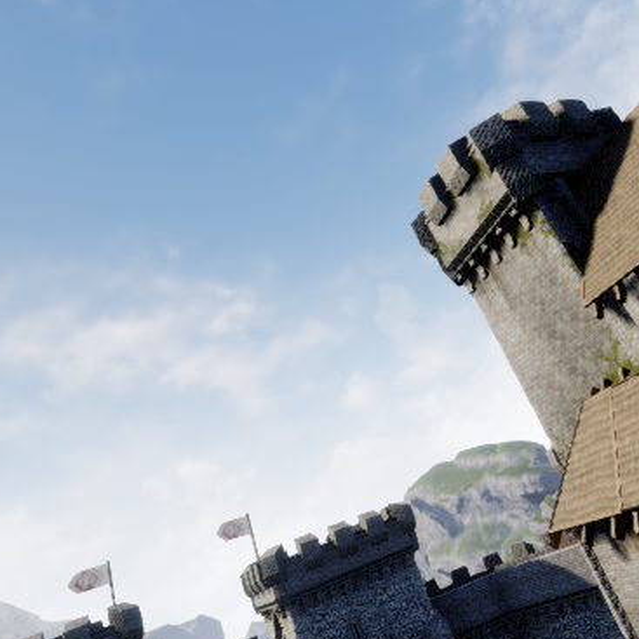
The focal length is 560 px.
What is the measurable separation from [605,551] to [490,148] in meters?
14.4

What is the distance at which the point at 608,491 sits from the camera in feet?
53.9

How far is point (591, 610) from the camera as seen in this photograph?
3936 cm

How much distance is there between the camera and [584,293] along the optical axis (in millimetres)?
19209

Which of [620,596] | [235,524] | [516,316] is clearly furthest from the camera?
[235,524]

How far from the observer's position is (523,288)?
22374 millimetres

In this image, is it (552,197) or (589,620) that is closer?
(552,197)

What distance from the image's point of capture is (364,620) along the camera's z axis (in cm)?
3964

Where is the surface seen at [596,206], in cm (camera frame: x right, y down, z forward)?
(1033, -427, 2012)

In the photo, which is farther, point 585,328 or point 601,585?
point 585,328

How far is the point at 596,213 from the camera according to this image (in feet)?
65.5

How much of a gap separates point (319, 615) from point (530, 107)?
3423 centimetres

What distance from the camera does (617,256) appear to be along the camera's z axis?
17932 mm

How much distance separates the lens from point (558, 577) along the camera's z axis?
133ft

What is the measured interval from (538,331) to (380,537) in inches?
982

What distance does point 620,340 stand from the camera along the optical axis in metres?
18.6

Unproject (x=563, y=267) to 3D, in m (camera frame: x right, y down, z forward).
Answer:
(9.04, -2.00, 20.19)

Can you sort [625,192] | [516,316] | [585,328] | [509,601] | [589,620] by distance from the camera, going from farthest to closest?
[509,601]
[589,620]
[516,316]
[585,328]
[625,192]

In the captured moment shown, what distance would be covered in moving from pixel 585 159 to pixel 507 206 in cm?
408

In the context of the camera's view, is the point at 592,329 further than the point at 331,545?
No

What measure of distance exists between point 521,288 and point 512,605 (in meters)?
30.5

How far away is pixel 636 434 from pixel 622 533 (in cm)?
276

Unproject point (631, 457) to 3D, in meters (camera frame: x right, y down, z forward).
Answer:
(8.86, 3.81, 15.90)
